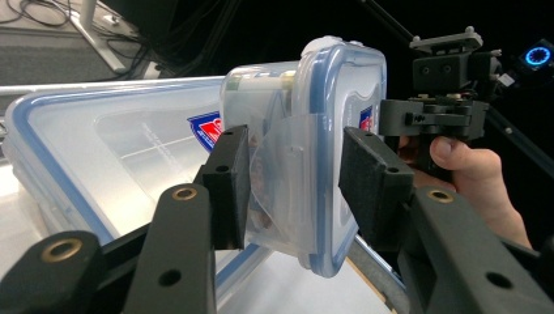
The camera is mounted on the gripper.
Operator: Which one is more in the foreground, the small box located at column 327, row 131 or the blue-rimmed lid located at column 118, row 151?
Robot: It's the small box.
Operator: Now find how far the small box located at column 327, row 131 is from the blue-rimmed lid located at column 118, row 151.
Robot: ~101 mm
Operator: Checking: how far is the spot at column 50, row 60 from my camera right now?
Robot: The spot at column 50, row 60 sits about 1337 mm away.
